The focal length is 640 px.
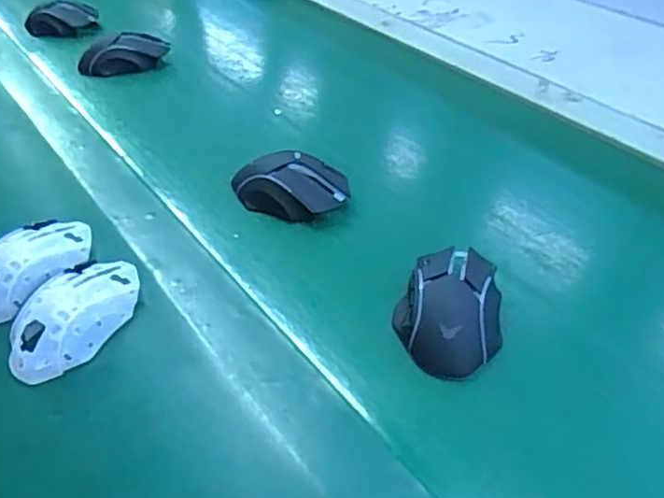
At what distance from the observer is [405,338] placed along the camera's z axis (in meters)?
0.47

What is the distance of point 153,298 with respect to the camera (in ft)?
1.69

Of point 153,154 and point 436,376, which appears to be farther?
point 153,154

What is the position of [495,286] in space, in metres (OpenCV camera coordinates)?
(0.126, 0.029, 0.495)

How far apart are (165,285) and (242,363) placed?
10.9 cm

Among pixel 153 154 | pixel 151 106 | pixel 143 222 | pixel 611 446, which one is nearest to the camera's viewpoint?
pixel 611 446

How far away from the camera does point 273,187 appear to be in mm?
582

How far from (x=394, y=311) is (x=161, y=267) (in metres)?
0.20

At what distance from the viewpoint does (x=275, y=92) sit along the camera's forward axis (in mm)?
799

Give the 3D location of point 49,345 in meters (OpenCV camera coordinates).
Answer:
(-0.204, 0.070, 0.456)

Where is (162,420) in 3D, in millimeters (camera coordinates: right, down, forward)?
(-114, 116, 427)

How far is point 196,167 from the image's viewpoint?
0.67m

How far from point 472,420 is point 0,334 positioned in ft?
1.20

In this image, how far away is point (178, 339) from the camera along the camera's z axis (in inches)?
18.73

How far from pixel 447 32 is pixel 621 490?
2.207 feet

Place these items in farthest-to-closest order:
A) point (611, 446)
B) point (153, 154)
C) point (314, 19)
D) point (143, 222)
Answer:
point (314, 19) → point (153, 154) → point (143, 222) → point (611, 446)

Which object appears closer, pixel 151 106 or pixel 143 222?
pixel 143 222

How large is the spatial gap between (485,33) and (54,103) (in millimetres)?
558

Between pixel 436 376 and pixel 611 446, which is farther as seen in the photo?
pixel 436 376

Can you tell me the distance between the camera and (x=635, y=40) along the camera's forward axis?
823mm

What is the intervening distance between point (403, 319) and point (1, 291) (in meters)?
0.32

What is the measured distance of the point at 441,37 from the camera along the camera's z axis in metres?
0.88

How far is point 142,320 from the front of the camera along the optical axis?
1.639 feet
